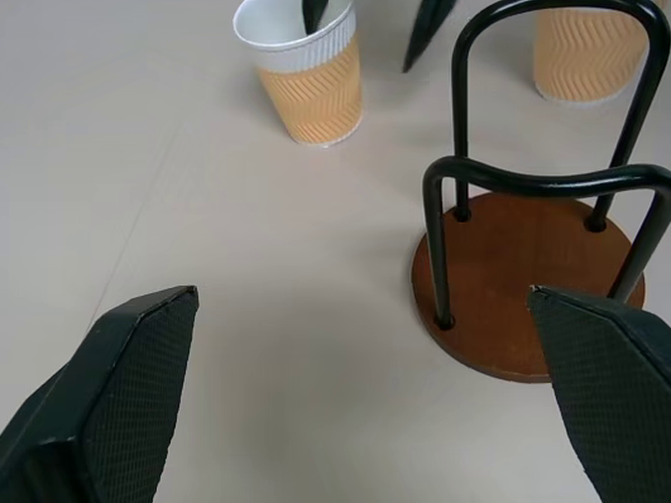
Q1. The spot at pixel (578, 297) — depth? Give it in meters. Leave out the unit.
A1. 0.092

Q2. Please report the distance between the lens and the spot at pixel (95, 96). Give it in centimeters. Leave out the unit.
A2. 42.1

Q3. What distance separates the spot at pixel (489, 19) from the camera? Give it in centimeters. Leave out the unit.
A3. 18.3

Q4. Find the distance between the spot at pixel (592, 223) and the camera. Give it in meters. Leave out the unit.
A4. 0.249

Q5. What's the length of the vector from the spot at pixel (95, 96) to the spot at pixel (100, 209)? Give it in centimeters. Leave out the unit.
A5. 13.5

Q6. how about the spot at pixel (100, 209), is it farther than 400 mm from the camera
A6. no

